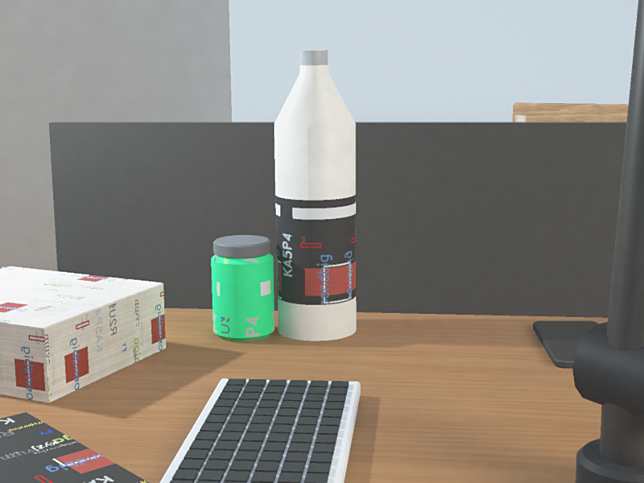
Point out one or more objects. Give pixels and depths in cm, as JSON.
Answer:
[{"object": "keyboard", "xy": [270, 433], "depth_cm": 84.2}, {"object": "jar", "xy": [242, 288], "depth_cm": 113.7}]

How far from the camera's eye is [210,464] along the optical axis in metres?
0.781

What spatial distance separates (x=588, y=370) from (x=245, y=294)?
486 mm

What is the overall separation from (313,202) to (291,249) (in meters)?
0.058

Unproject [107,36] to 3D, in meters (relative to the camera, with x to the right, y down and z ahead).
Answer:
(-0.971, -0.927, 4.802)

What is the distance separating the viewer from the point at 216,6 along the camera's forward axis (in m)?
5.806

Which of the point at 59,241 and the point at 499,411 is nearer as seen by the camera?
the point at 499,411

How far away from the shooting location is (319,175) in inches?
44.16

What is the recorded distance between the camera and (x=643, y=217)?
69.9 centimetres

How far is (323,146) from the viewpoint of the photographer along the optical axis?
1116 mm

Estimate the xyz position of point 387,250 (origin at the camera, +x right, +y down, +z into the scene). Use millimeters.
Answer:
(98, 14, 1593)

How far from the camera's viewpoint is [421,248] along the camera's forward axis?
1586 millimetres

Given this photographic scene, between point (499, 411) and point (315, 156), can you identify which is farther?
point (315, 156)

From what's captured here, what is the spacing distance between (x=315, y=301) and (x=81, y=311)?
263 mm

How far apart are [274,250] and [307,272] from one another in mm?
476

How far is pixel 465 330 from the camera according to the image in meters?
1.191

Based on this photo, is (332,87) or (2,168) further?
(2,168)

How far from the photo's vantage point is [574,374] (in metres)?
0.744
